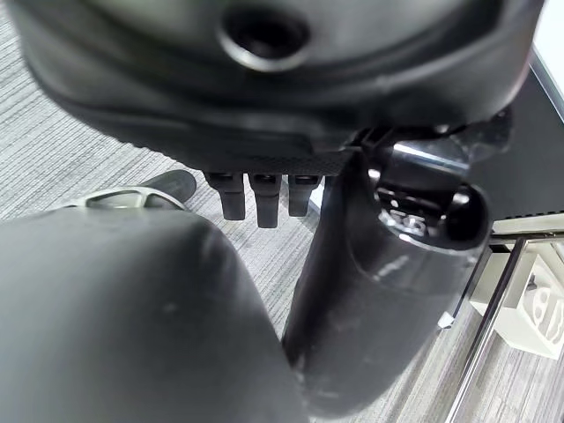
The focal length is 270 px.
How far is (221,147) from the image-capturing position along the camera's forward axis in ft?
0.219

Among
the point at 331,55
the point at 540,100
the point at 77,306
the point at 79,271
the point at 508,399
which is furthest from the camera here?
the point at 508,399

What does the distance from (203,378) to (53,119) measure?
638 mm

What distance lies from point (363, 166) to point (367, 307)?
0.035 m

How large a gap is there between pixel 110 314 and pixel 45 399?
3.7 cm

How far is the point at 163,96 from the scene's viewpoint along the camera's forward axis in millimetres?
51

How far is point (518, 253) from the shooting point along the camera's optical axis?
2.195ft

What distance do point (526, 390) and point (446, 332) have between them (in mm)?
552

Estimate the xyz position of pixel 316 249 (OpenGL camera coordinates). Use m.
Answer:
(0.006, -0.008, -0.076)

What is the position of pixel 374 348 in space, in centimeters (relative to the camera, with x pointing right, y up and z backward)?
(2.2, -3.5, -7.4)

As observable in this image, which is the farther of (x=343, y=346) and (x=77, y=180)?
(x=77, y=180)

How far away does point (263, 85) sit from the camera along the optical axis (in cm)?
5.0

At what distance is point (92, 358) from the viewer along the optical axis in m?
0.081

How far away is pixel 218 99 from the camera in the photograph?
52 mm

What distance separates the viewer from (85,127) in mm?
520

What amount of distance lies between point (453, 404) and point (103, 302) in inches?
26.33

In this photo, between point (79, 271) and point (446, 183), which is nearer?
point (446, 183)

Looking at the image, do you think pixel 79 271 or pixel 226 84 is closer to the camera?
pixel 226 84

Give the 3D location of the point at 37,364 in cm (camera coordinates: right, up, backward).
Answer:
(-7.5, -4.1, -7.7)

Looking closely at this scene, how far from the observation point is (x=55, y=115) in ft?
1.650

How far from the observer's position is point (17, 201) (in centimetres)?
47.3

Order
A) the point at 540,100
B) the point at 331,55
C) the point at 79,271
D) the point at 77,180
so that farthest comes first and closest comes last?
the point at 77,180
the point at 540,100
the point at 79,271
the point at 331,55
